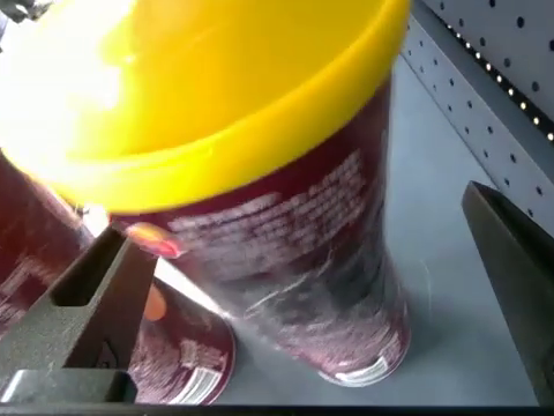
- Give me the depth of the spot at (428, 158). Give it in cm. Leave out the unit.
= 26.8
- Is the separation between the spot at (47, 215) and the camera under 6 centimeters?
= No
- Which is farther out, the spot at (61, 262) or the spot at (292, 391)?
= spot at (292, 391)
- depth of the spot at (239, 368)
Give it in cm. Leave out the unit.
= 24.0
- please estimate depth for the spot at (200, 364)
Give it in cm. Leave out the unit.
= 20.2
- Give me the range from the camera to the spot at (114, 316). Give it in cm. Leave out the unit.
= 8.8
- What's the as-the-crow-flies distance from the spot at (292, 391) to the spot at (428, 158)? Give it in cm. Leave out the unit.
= 18.1
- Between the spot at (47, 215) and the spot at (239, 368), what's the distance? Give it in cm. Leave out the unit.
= 16.4
